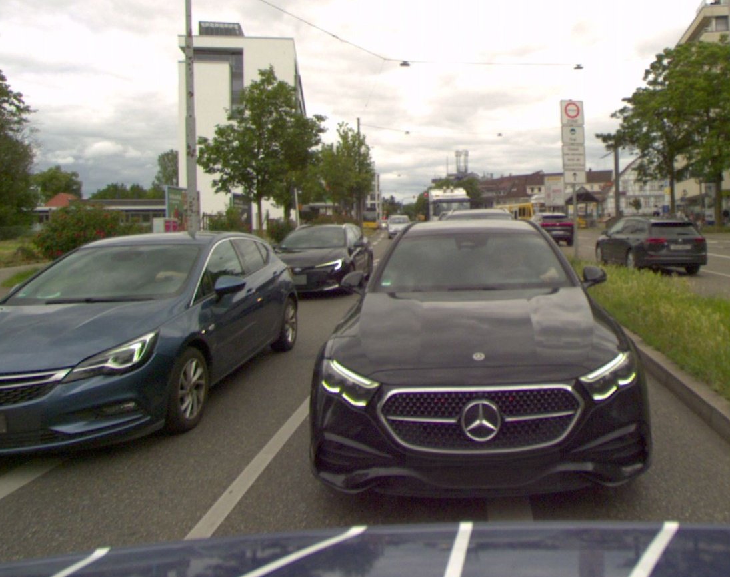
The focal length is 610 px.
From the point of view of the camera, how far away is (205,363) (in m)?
5.18

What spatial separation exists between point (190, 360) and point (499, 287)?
8.30 ft

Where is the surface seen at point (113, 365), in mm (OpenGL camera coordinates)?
(-1537, -457, -4308)

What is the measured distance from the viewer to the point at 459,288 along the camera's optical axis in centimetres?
557

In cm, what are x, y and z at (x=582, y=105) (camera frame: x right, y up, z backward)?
(524, 432, -1338)

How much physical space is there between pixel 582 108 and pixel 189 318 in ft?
37.4

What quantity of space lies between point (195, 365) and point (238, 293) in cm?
122

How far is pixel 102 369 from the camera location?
4.30 m

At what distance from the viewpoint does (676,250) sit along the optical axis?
12.6 meters

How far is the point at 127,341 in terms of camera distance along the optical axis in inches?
182

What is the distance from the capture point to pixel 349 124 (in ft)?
182

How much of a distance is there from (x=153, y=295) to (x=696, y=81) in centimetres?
3600

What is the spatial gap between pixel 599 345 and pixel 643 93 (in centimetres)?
4479

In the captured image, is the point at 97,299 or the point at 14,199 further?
the point at 14,199

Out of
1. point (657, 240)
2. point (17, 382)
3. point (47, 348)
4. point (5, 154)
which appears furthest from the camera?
point (5, 154)

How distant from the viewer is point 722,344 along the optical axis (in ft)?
17.2

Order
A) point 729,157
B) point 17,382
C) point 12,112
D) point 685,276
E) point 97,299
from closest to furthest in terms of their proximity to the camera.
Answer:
1. point 17,382
2. point 97,299
3. point 685,276
4. point 729,157
5. point 12,112

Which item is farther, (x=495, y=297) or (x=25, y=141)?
(x=25, y=141)

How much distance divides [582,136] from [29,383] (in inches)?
488

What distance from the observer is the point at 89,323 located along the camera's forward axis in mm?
4956

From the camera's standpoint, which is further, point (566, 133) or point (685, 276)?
point (685, 276)

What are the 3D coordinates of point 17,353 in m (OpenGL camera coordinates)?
(-2.20, -0.39, -4.52)

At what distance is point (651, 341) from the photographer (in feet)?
20.7
